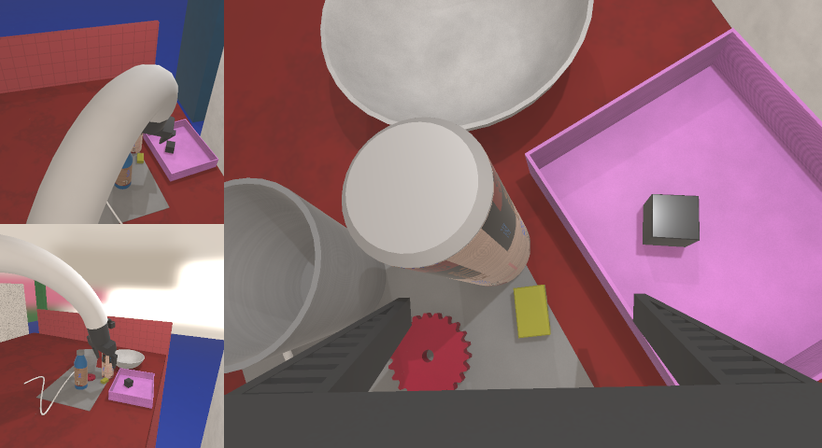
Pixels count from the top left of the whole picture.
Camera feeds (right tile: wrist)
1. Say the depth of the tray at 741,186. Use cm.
23
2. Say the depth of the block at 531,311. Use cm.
22
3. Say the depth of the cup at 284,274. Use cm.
24
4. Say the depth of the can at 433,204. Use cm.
11
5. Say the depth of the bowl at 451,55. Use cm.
28
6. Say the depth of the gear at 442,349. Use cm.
23
